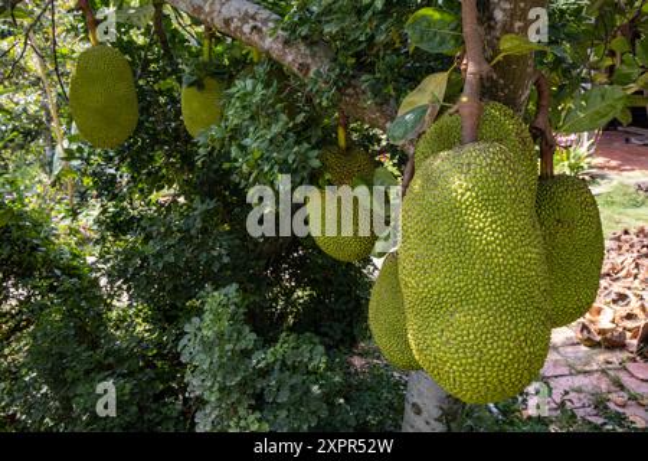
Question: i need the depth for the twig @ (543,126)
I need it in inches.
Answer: 62.9 inches.

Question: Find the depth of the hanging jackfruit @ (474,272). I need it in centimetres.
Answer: 134.4 centimetres.

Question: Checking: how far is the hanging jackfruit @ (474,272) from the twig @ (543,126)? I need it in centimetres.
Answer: 41.5 centimetres.

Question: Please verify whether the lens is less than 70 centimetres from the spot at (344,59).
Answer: No.

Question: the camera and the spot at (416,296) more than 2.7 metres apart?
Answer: No.

